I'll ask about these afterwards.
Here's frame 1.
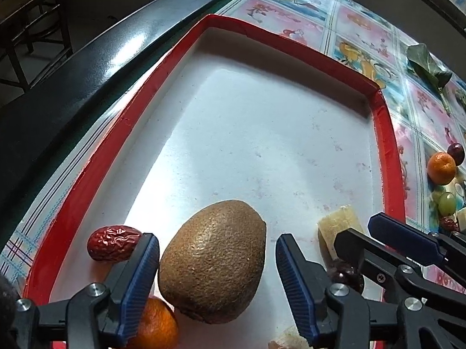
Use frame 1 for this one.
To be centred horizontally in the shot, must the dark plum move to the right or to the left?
Left
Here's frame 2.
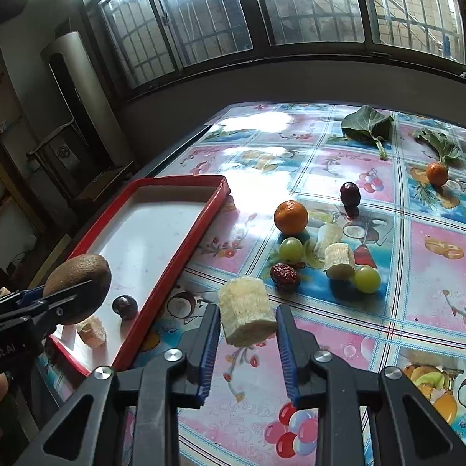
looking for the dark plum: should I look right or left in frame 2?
Left
